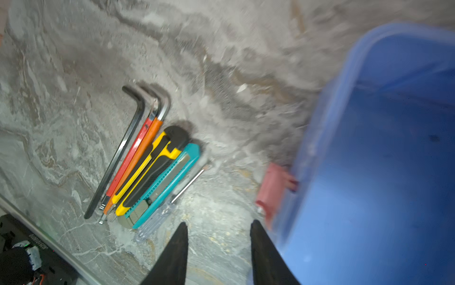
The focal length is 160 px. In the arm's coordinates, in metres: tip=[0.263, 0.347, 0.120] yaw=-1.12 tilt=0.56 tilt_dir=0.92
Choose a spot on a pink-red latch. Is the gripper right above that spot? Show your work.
Pink-red latch: at (269, 190)
Spot straight below the gripper: (238, 186)
Offset right in the picture: about 0.036 m
Offset up in the picture: about 0.001 m
Picture right, in the arm's axes = (cos(yaw), sin(yaw)) = (cos(-1.12), sin(-1.12)) = (0.436, -0.900)
Picture up, in the arm's axes = (-sin(yaw), cos(yaw)) = (0.900, 0.436)
Move = offset right * picture right + offset up * picture up = 0.036 * (0.436, -0.900) + 0.001 * (0.900, 0.436) = (0.017, -0.032) m
Goal = tip + move = (0.263, 0.347) + (0.017, -0.032) = (0.280, 0.315) m
Length of the move = sqrt(0.017^2 + (-0.032)^2) = 0.036 m
Lined up (within 0.02 m)? 0.036 >= 0.02, so no
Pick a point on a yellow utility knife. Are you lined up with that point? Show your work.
Yellow utility knife: at (152, 168)
Spot straight below the gripper: (238, 186)
Offset right in the picture: about -0.106 m
Offset up in the picture: about 0.020 m
Picture right, in the arm's axes = (cos(yaw), sin(yaw)) = (cos(-1.12), sin(-1.12)) = (0.436, -0.900)
Picture up, in the arm's axes = (-sin(yaw), cos(yaw)) = (0.900, 0.436)
Move = offset right * picture right + offset up * picture up = -0.106 * (0.436, -0.900) + 0.020 * (0.900, 0.436) = (-0.028, 0.104) m
Goal = tip + move = (0.263, 0.347) + (-0.028, 0.104) = (0.235, 0.451) m
Length of the move = sqrt((-0.028)^2 + 0.104^2) = 0.108 m
Lined up (within 0.02 m)? 0.108 >= 0.02, so no
